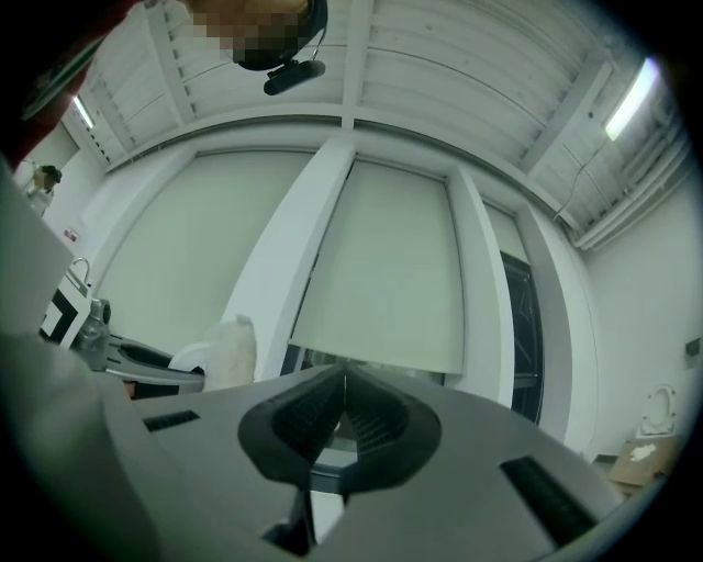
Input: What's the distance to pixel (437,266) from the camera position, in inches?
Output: 32 in from the camera.
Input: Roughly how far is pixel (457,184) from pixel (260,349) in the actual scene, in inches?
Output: Just about 59 in.
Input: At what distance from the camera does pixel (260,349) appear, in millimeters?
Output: Estimated at 453 mm.
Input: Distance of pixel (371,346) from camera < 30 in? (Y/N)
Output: Y
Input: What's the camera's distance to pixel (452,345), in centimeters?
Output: Around 65 cm.
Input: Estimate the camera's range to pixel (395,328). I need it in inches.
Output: Looks like 26 in.
